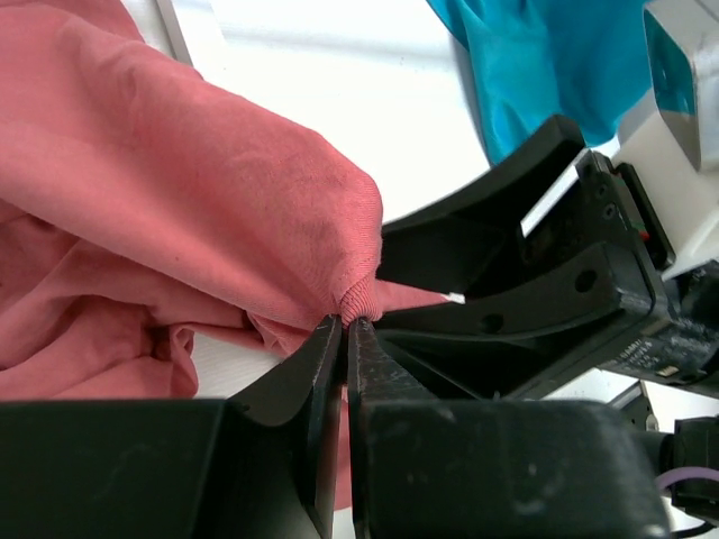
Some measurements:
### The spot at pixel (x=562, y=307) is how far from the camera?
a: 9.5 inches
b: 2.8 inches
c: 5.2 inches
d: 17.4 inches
c

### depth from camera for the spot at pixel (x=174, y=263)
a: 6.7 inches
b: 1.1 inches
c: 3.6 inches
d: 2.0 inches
a

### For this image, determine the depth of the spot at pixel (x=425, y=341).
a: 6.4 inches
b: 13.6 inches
a

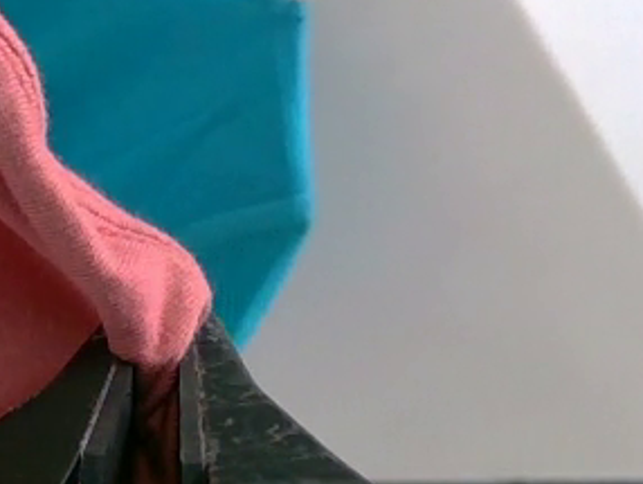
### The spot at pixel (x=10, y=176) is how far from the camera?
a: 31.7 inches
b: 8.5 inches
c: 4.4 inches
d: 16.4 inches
c

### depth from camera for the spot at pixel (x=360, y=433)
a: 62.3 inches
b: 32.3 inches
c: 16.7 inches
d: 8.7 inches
b

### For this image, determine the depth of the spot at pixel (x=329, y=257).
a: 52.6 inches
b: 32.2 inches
b

